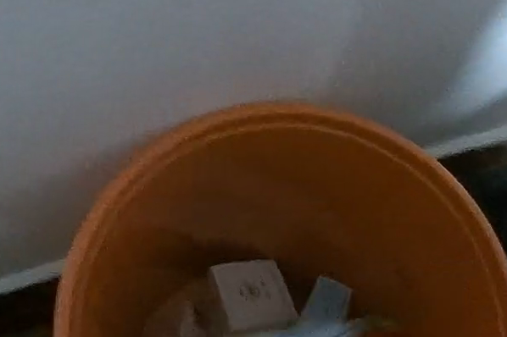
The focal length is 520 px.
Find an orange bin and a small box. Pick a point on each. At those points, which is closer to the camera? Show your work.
Orange bin: at (466, 289), depth ~ 28.1 cm
Small box: at (250, 293), depth ~ 43.0 cm
Comparison: 28.1 < 43.0
Closer: orange bin
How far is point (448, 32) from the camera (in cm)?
24.4
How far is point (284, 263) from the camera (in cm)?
45.0
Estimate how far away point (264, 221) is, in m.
0.39
